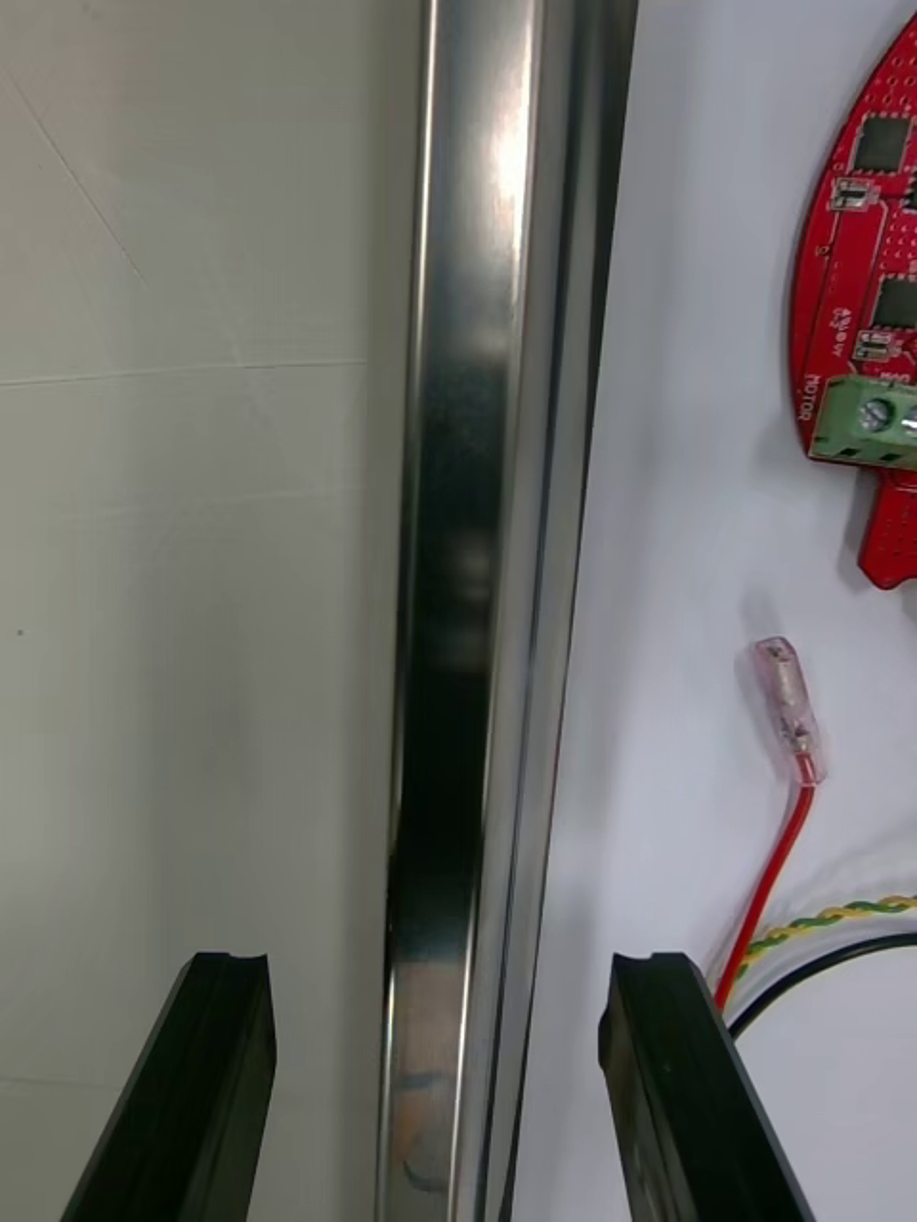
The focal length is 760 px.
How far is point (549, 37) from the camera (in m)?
0.069
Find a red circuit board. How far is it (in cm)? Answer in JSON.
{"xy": [858, 252], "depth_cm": 9.6}
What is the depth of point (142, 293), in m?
0.106
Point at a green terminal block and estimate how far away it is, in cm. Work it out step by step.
Pixel: (868, 422)
Opposite edges: (862, 462), (873, 381)
Span in pixels = √((873 − 862)² + (462 − 381)²) = 82 px
Physical span ≈ 1.0 cm
Distance = focal length × physical span ÷ span in pixels = 760 × 1.0 ÷ 82 = 9.3 cm
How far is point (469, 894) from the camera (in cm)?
9.2
